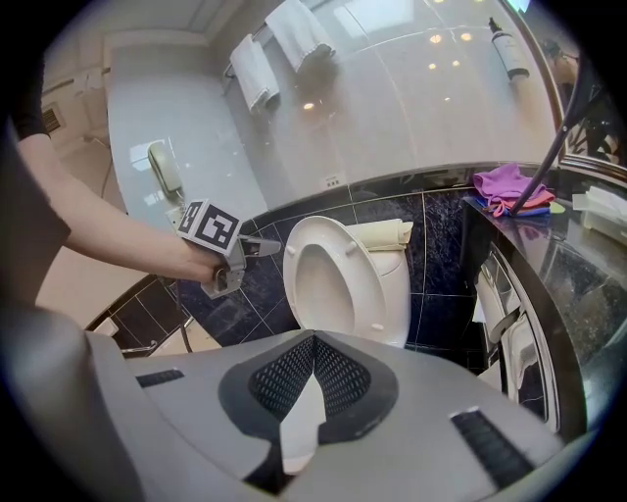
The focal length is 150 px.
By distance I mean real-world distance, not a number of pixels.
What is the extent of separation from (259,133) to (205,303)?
2.512 ft

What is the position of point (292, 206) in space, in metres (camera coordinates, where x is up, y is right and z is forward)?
(0.226, -0.102, 0.656)

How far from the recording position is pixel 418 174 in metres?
0.340

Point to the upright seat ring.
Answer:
(371,294)

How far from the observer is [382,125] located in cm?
31.9

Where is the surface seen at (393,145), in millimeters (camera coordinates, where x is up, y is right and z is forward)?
(315, 226, 337)

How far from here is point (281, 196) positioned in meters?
0.663

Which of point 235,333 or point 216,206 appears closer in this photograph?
point 216,206

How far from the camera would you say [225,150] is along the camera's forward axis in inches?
21.69

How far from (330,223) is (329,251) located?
75 millimetres

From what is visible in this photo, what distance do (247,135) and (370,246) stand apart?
2.467 ft

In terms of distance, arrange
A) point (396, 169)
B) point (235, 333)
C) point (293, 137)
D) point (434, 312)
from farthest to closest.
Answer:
point (235, 333) → point (434, 312) → point (293, 137) → point (396, 169)

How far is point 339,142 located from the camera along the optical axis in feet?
1.341

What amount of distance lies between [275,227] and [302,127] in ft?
1.666

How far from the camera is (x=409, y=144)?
31.1 centimetres

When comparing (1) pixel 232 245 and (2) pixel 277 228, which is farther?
(2) pixel 277 228

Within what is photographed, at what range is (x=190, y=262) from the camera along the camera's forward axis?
0.188 meters

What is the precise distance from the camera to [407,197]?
39.5cm
